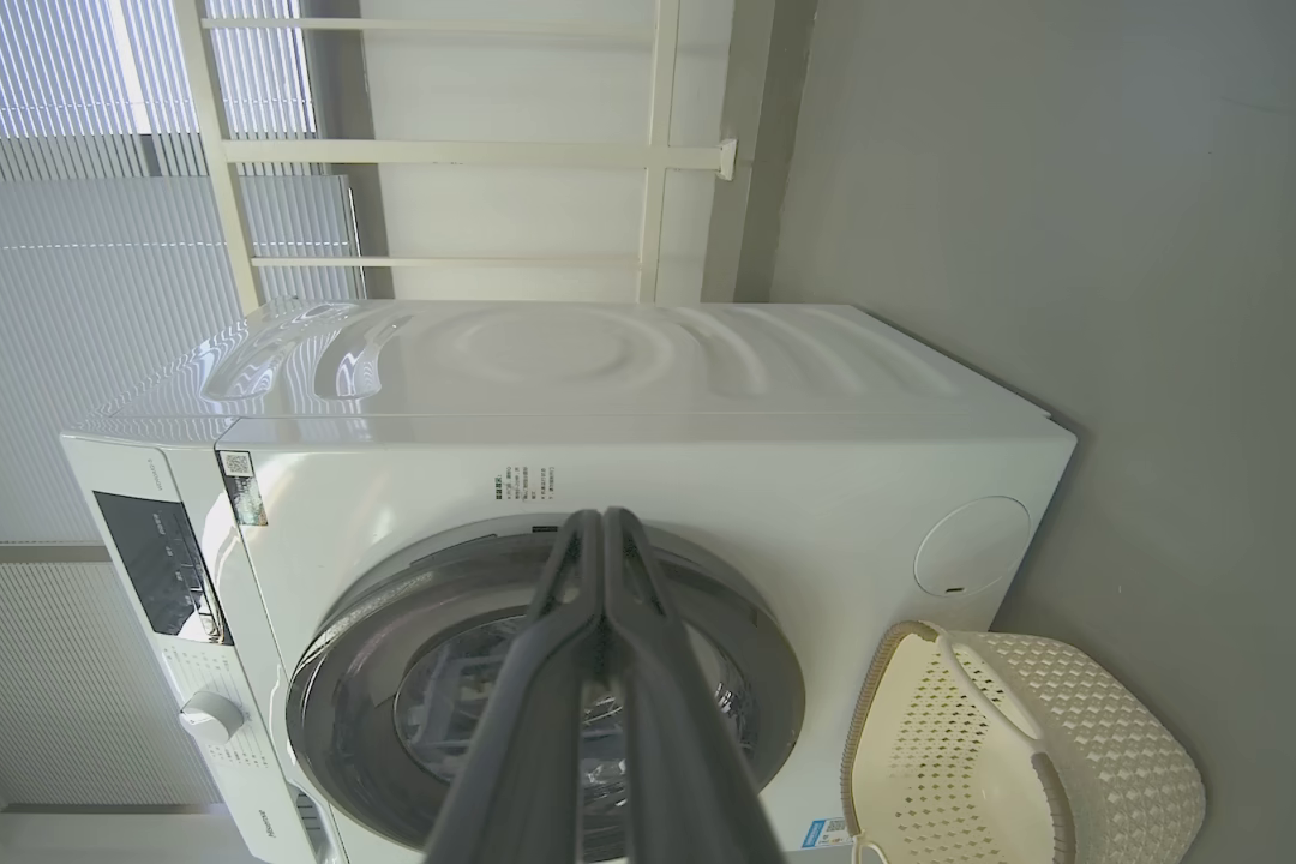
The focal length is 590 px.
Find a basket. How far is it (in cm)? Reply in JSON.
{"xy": [1056, 748], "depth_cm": 35.9}
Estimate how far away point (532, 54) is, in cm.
100.5
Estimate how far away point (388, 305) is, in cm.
71.6
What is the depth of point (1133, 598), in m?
0.44
